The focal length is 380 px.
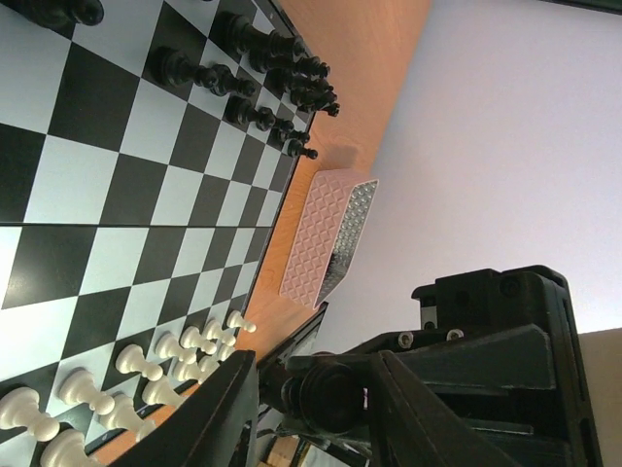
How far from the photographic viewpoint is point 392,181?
2.633ft

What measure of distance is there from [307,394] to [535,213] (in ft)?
2.54

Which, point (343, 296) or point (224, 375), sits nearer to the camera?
point (224, 375)

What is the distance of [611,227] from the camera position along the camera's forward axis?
0.69 meters

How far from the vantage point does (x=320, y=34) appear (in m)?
0.33

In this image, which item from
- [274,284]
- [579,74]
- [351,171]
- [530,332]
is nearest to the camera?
[530,332]

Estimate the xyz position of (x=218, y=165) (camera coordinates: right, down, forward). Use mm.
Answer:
(-53, -41, 227)

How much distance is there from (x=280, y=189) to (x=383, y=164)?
0.52m

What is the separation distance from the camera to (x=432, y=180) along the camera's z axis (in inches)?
30.65

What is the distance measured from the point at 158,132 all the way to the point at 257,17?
9.1cm

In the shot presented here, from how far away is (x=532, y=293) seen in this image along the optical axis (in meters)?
0.13

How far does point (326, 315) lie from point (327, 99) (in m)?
0.66

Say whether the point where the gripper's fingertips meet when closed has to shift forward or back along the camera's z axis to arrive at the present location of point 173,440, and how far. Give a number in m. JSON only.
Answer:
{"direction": "back", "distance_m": 0.040}

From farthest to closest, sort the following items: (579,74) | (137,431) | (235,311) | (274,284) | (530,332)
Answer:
(579,74)
(274,284)
(235,311)
(137,431)
(530,332)

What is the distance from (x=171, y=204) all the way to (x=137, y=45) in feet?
0.26

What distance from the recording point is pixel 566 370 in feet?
0.39

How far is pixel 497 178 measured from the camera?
0.74m

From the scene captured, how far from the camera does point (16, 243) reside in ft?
0.43

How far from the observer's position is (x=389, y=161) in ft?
2.63

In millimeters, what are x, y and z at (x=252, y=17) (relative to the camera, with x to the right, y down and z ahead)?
(-30, -118, 204)

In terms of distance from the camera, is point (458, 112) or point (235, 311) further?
point (458, 112)

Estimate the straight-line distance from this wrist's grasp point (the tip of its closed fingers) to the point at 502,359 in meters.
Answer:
0.06

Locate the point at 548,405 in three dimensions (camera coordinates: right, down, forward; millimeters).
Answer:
(74, 52, 115)

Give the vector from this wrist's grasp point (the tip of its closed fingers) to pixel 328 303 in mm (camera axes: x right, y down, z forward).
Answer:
(44, 120, 766)

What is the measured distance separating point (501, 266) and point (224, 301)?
0.63m

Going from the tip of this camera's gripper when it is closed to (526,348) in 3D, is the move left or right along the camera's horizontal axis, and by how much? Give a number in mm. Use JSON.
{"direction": "right", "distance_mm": 65}

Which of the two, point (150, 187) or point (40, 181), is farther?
point (150, 187)
